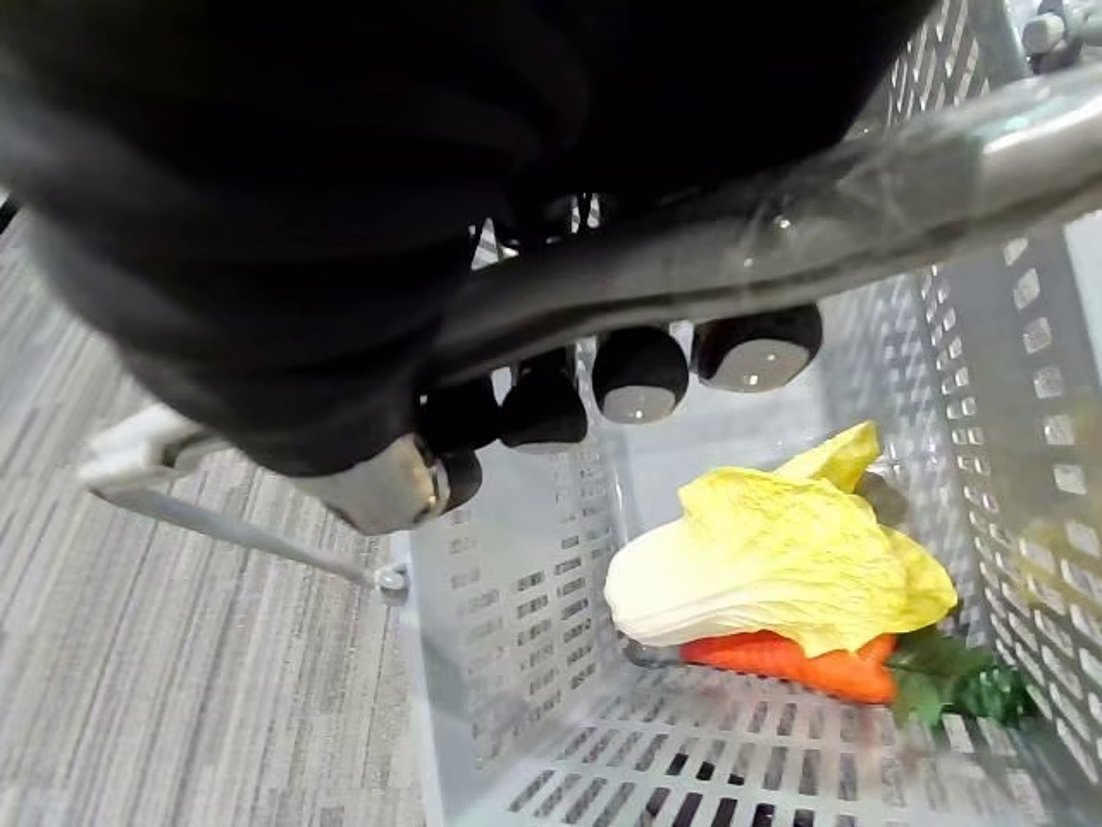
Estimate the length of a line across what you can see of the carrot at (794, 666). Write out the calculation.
Actual size ~ 9.4 cm
Edge pixels: (711, 666), (887, 668)
Size in pixels = sqrt((887 - 711)**2 + (668 - 666)**2) = 176 px
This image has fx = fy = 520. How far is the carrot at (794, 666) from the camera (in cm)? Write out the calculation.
Distance from the camera = focal length * actual size / size in pixels = 520 * 9.4 / 176 = 27.8 cm
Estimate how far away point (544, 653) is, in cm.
28.1
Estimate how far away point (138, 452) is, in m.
0.104
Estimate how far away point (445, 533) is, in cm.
23.8
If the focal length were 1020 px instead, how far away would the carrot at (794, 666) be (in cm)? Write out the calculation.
Distance from the camera = focal length * actual size / size in pixels = 1020 * 9.4 / 176 = 54.5 cm
